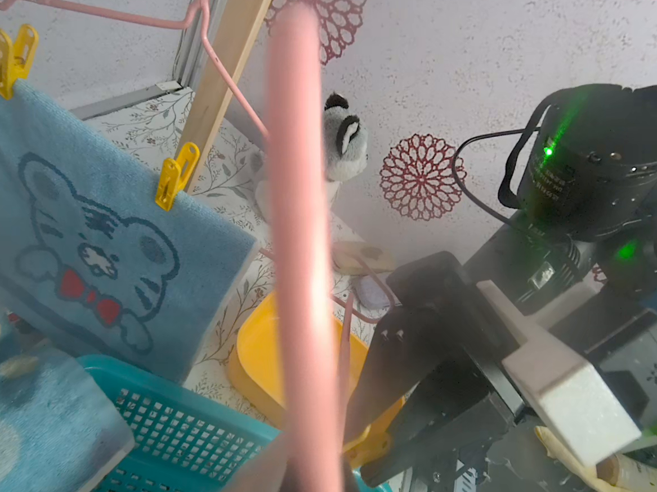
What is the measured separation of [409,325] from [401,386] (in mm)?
30

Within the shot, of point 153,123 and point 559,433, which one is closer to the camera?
point 559,433

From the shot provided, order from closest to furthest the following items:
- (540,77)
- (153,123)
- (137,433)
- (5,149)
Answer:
(5,149), (137,433), (540,77), (153,123)

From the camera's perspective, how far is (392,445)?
198 mm

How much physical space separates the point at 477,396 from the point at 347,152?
0.47 meters

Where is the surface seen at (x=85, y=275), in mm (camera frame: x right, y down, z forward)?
(-233, 27, 362)

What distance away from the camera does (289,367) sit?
62 mm

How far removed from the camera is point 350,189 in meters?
0.84

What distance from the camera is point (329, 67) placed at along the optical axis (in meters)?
0.73

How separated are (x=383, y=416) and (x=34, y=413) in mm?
253

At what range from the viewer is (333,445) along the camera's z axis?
0.06 m

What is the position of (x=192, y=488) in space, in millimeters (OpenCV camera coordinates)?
(-141, 236, 381)

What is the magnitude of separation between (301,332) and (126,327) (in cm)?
38.0

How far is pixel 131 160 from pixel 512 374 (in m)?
0.28

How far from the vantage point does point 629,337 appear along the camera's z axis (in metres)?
0.12

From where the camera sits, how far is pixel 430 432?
0.618ft

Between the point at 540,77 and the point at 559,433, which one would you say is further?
the point at 540,77

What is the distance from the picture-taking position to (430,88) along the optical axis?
0.69 m

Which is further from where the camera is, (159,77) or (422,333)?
(159,77)

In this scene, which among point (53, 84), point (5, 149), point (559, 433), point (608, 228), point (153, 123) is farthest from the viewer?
point (153, 123)

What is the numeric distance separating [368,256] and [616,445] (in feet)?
2.09

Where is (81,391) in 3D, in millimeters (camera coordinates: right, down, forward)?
(-194, 108, 292)

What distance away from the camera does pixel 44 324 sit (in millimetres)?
394
